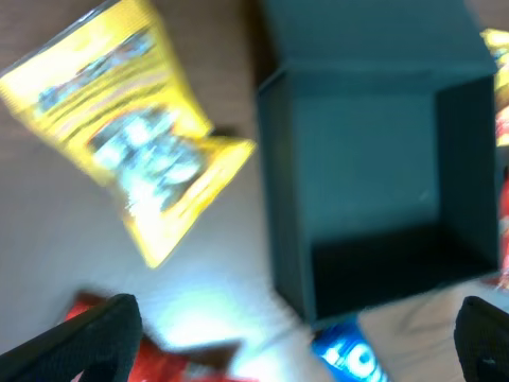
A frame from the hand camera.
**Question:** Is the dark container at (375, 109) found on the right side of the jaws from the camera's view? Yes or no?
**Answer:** Yes.

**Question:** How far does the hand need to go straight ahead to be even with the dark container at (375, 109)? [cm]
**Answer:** That'd be 27.1 cm.

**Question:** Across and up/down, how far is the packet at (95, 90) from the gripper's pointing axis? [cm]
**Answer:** Shift 13.6 cm to the left and 3.1 cm up.

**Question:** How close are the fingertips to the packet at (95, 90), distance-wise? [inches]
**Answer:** My estimate: 8.6 in.

